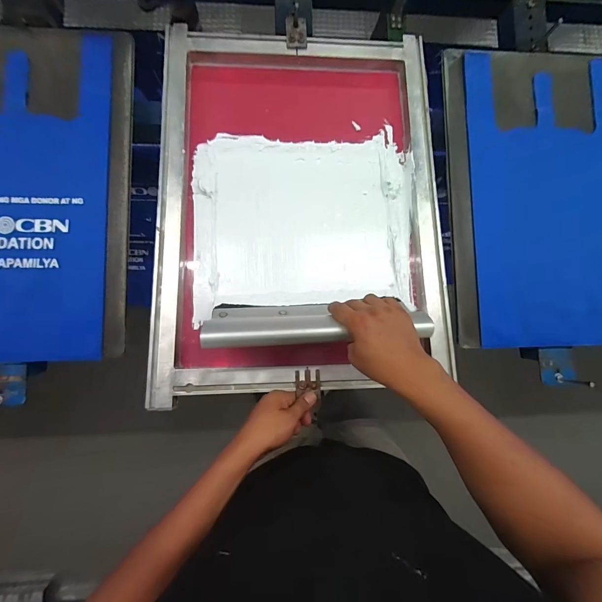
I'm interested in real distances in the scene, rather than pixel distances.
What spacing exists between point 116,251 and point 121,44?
0.394m

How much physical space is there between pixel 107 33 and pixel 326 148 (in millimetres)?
471

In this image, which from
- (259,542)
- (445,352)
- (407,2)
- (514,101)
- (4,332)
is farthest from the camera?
(407,2)

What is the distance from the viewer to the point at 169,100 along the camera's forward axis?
52.6cm

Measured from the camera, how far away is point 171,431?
0.797 meters

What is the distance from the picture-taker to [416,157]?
551mm

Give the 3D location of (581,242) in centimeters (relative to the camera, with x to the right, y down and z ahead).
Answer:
(55.2, -11.5, 60.5)

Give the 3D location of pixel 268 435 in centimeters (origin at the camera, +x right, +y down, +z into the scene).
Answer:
(-4.3, 17.6, 40.2)

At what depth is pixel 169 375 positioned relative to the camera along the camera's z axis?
46.1cm

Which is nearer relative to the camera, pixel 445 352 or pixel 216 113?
pixel 445 352

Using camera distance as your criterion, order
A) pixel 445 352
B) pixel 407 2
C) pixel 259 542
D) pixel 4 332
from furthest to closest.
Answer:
1. pixel 407 2
2. pixel 4 332
3. pixel 445 352
4. pixel 259 542

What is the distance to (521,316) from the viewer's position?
657mm

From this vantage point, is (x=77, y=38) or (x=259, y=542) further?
(x=77, y=38)

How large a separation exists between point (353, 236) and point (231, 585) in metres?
0.483

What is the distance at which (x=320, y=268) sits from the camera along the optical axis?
1.735 feet

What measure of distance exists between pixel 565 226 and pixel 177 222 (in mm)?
747

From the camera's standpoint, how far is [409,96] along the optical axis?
0.573m

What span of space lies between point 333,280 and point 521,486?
35.1cm

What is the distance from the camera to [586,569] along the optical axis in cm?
24.3

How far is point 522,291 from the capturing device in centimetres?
66.1

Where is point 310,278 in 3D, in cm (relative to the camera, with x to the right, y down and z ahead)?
(1.6, -3.9, 52.4)

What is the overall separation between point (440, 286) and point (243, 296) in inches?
13.04
